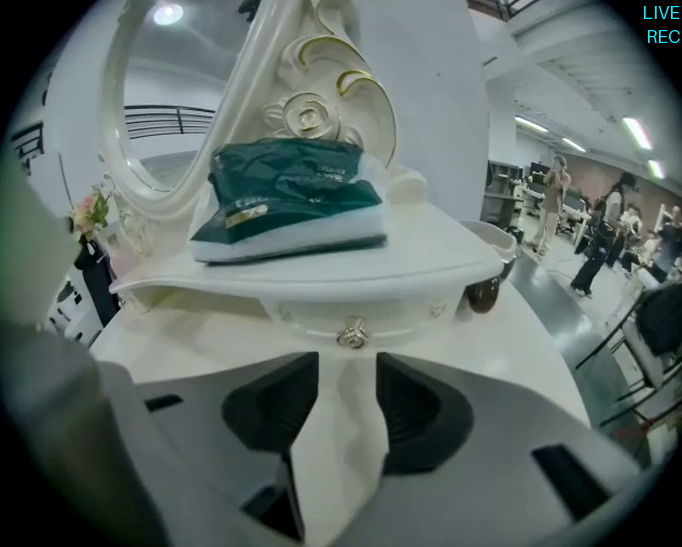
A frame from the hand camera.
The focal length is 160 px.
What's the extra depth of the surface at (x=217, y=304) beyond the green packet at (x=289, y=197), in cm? 12.6 centimeters.
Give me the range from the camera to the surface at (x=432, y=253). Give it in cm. 8.6 centimeters.
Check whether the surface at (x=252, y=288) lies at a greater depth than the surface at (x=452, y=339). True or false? False.
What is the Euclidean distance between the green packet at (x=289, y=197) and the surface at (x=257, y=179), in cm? 3.4 centimeters.
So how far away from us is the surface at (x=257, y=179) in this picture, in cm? 9.2 centimeters.
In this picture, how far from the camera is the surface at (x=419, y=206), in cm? 16.4 centimeters.
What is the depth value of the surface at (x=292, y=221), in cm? 8.3 centimeters.
